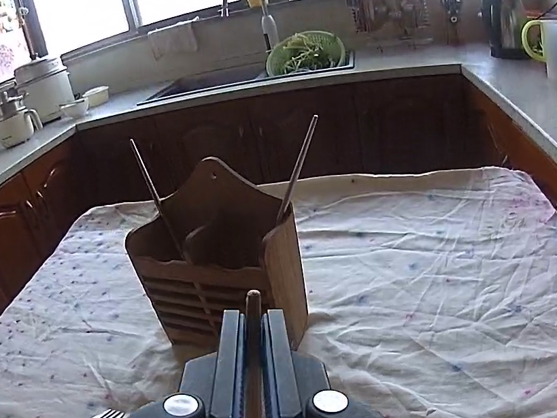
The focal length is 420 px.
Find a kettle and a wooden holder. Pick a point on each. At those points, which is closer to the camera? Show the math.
Kettle: at (501, 6), depth ≈ 102.5 cm
Wooden holder: at (237, 249), depth ≈ 38.9 cm
Depths: 38.9 < 102.5
Closer: wooden holder
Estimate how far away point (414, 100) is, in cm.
121.1
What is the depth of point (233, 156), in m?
1.470
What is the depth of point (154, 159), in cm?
154.9
